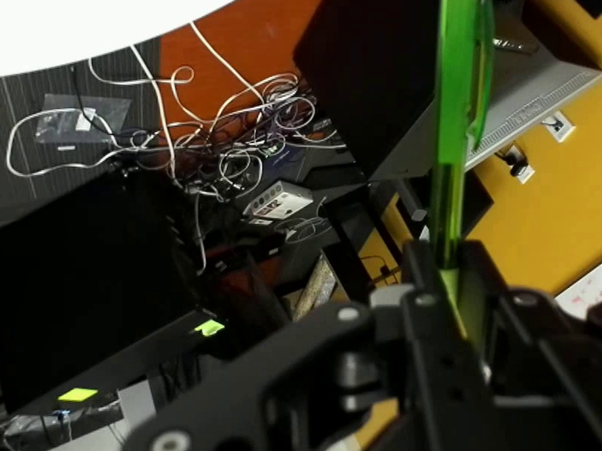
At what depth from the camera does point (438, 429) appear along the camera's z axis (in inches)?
3.05

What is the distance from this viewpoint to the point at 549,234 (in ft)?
5.774

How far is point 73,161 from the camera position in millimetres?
1455

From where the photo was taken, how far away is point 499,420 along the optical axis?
0.080m

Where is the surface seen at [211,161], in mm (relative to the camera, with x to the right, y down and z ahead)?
(-265, -192, 1656)

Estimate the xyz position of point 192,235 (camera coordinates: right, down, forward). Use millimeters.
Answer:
(-341, 30, 1759)

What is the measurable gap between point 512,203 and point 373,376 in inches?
74.41

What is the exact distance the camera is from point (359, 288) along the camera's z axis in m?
2.835

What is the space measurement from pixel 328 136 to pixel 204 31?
2.200 feet

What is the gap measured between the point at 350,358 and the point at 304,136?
5.434 ft

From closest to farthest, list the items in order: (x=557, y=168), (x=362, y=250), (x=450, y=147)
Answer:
(x=450, y=147) → (x=557, y=168) → (x=362, y=250)

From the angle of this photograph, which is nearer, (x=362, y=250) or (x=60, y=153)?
(x=60, y=153)

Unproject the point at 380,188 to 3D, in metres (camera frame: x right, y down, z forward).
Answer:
(0.391, -0.184, 2.672)

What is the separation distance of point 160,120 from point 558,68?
1067mm

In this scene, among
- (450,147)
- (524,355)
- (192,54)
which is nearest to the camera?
(524,355)

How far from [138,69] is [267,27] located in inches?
12.38

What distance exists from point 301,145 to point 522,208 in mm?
784

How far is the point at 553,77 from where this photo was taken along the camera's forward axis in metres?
1.426

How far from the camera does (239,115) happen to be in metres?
1.533

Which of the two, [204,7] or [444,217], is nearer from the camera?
[444,217]

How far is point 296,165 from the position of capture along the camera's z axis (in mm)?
1880

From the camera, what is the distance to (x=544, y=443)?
8.4 centimetres

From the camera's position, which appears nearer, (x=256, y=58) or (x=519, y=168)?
(x=256, y=58)
